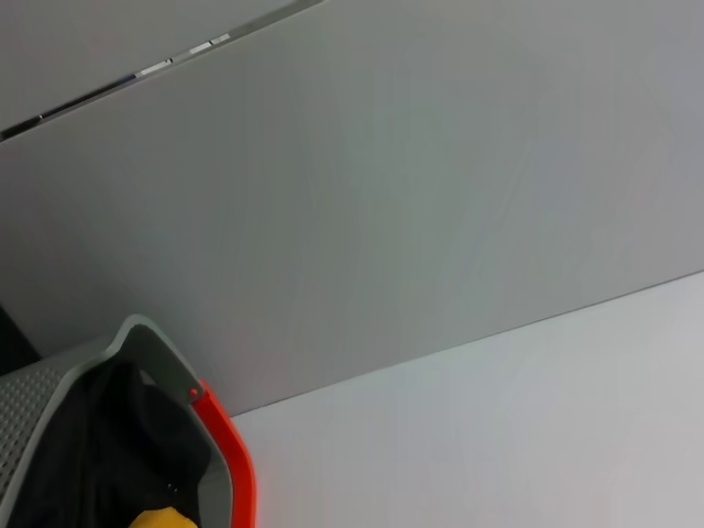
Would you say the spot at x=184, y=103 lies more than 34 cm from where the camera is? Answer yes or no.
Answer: Yes
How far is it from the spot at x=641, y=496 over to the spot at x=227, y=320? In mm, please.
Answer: 436 mm
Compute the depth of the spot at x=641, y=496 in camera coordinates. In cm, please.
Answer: 54.6 cm
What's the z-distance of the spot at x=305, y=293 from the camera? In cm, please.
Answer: 71.0 cm
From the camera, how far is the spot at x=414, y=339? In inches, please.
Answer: 29.1 in
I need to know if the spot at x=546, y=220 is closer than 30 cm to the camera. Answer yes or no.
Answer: No
